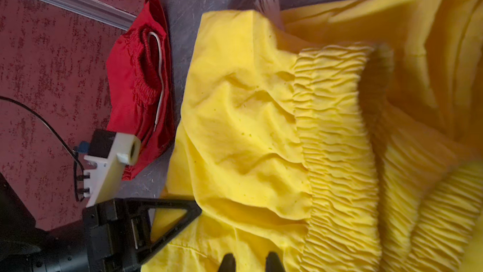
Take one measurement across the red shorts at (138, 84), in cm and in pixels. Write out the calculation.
Actual size ≈ 28.8 cm
Opposite edges: (136, 18), (142, 169)
Size in pixels = √((142 - 136)² + (169 - 18)²) = 151 px
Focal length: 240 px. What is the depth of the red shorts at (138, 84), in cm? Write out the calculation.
Distance = focal length · actual size / size in pixels = 240 · 28.8 / 151 = 45.8 cm
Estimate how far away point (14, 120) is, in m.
0.56
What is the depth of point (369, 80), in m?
0.12
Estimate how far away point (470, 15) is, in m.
0.12
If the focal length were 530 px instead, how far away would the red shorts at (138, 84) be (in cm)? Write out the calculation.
Distance = focal length · actual size / size in pixels = 530 · 28.8 / 151 = 101.1 cm
